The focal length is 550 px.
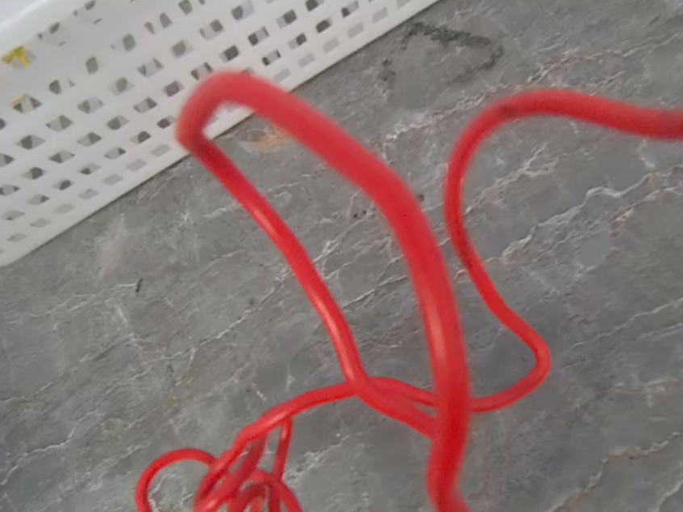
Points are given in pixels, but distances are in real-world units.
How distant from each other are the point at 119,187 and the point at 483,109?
0.143m

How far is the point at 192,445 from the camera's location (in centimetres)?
20.1

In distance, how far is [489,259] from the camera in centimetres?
19.1

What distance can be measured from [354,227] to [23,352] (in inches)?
5.58

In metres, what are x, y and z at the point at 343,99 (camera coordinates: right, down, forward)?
(0.003, -0.058, 0.231)

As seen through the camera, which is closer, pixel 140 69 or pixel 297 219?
pixel 140 69

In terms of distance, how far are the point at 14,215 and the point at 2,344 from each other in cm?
5.9

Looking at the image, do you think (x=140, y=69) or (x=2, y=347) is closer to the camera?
(x=140, y=69)

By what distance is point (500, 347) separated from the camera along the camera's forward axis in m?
0.180

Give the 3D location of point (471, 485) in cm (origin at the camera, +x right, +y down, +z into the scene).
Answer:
(4.3, 7.0, 16.7)

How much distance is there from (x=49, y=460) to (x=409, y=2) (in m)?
0.209

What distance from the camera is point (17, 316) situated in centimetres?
24.2

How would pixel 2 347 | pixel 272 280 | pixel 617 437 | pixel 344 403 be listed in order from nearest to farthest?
pixel 617 437, pixel 344 403, pixel 272 280, pixel 2 347

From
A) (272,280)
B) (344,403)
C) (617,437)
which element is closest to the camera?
(617,437)

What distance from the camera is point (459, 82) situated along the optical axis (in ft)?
0.714

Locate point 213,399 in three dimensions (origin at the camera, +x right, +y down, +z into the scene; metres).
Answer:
(-0.045, 0.050, 0.204)

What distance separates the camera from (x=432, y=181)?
0.207 meters

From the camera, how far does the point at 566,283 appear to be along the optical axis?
0.590ft

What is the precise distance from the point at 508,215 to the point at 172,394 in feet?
0.456

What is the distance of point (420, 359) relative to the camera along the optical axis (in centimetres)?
18.7

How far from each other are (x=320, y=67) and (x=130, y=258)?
0.104m

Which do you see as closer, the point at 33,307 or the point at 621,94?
the point at 621,94

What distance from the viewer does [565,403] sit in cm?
16.7
